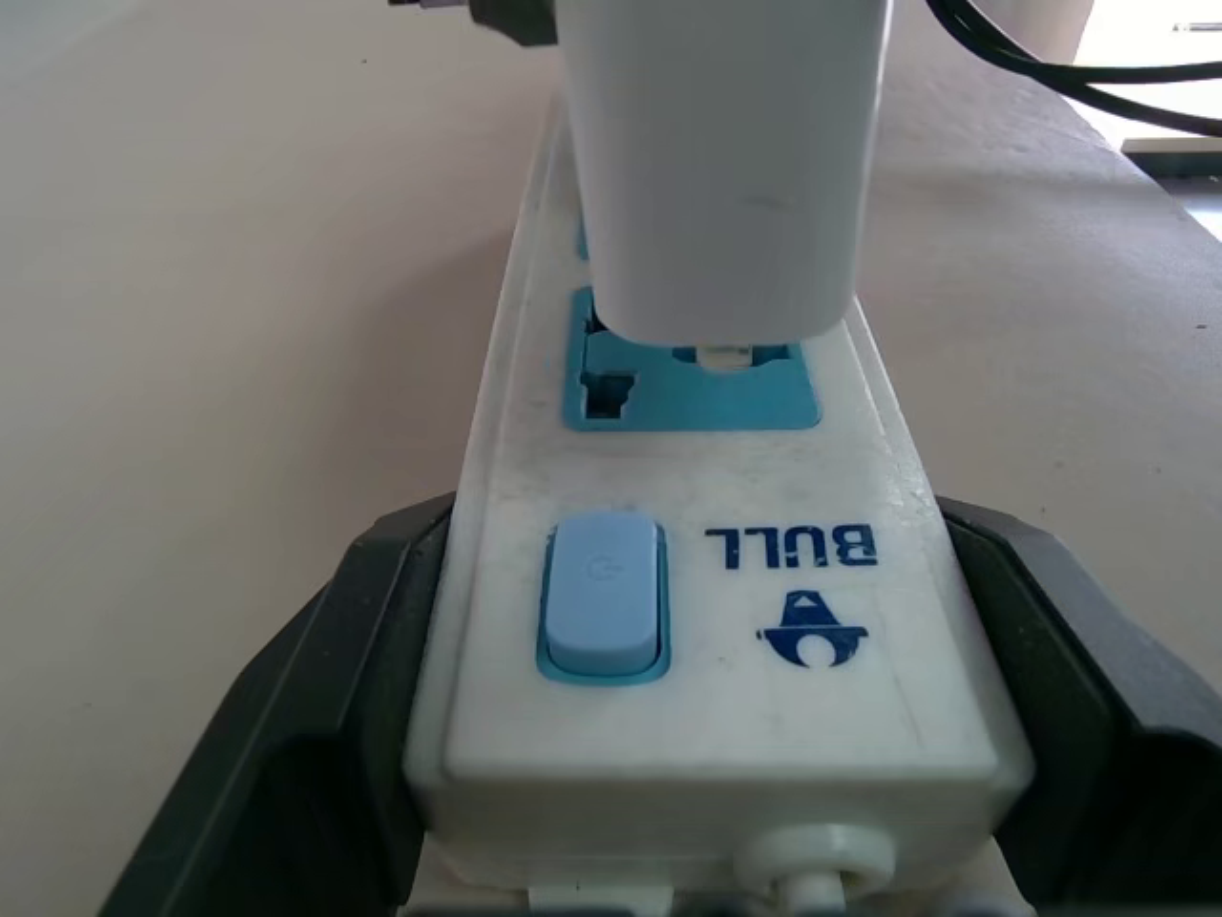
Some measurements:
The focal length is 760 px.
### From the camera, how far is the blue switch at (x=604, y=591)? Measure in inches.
Maybe 3.0 inches.

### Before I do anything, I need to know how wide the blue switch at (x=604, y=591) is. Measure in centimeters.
1.2 centimeters, roughly.

